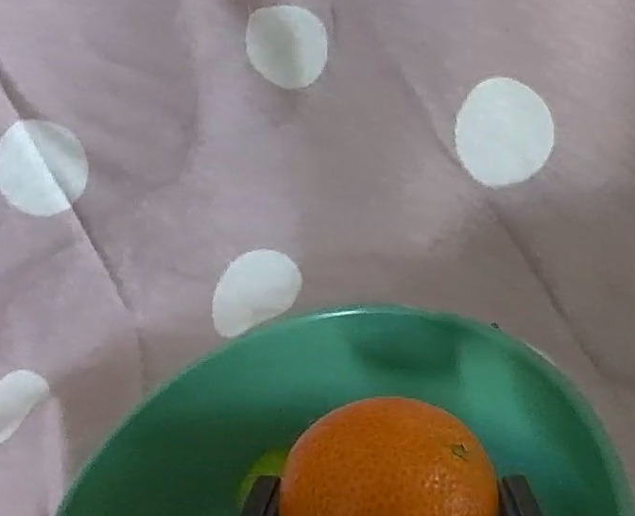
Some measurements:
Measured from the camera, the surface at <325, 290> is 37cm away.
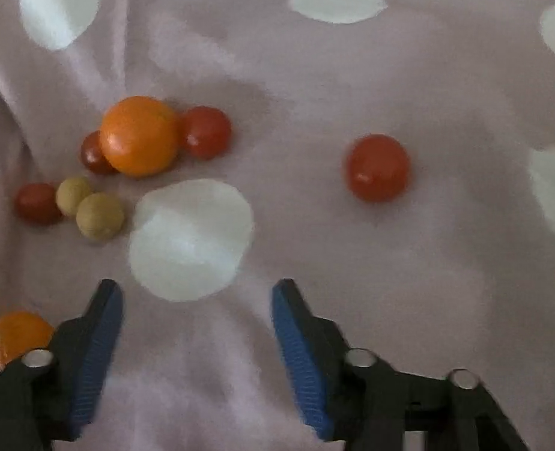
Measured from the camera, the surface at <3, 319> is 14cm away.
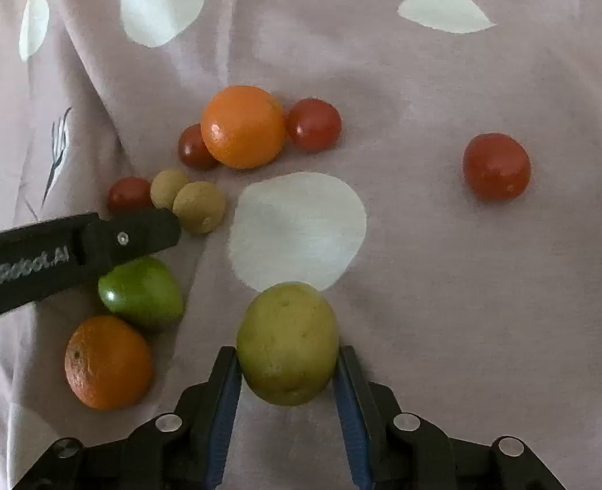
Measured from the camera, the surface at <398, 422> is 7cm away.
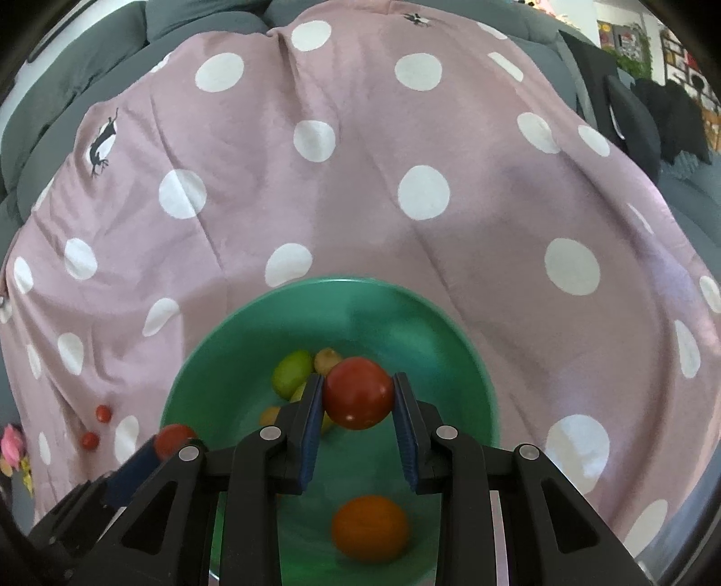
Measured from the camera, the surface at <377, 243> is 33cm away.
